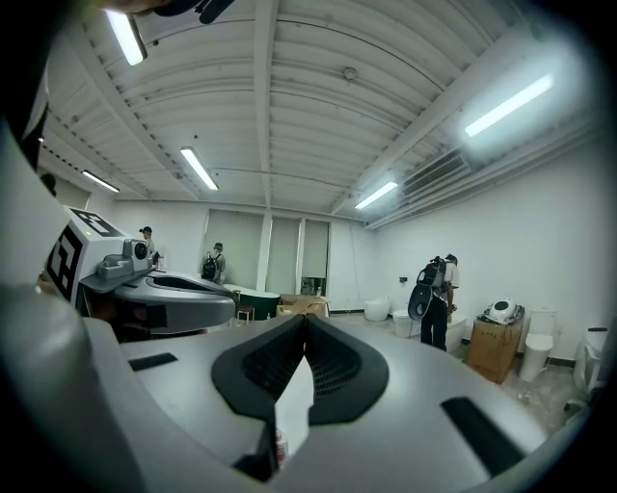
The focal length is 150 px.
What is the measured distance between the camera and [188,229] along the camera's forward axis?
10.702 ft

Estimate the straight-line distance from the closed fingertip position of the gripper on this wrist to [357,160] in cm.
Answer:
256.4

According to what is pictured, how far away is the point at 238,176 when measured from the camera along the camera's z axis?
2.684 m

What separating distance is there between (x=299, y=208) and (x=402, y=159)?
2648 mm

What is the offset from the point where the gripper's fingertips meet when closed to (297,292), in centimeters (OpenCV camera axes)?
(-31.4, 125.0, 367.2)

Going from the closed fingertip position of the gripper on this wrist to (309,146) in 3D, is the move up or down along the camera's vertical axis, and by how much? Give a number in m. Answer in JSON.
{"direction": "up", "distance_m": 1.479}

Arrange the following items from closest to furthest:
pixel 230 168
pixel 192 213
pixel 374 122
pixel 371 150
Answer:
1. pixel 374 122
2. pixel 371 150
3. pixel 230 168
4. pixel 192 213

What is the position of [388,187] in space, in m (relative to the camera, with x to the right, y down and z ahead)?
(1.316, -0.945, 2.185)

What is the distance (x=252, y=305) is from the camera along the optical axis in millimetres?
2754

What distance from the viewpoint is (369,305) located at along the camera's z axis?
3286 millimetres

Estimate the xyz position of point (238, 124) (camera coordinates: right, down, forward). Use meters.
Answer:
(-0.918, -1.546, 1.471)

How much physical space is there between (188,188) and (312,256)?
3.626 m

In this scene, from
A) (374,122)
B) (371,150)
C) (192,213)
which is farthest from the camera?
(192,213)

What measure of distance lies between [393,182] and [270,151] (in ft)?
6.587

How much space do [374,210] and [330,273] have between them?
2182 mm

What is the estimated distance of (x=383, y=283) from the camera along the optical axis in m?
3.817

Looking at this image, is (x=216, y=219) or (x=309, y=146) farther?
(x=216, y=219)

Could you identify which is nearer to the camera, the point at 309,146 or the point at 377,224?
the point at 309,146

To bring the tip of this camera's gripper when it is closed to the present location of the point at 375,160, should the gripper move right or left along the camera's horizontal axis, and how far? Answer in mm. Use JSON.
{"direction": "right", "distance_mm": 1062}

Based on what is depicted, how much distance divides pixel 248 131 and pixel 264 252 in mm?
2805

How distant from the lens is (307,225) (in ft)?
13.584

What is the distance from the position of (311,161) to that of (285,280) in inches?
115.29

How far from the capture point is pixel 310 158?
217.4 cm

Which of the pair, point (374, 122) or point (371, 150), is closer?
point (374, 122)

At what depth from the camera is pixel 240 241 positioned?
3676mm

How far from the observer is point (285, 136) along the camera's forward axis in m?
1.727

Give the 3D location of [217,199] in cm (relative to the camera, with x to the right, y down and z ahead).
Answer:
(-242.3, -115.6, 339.3)
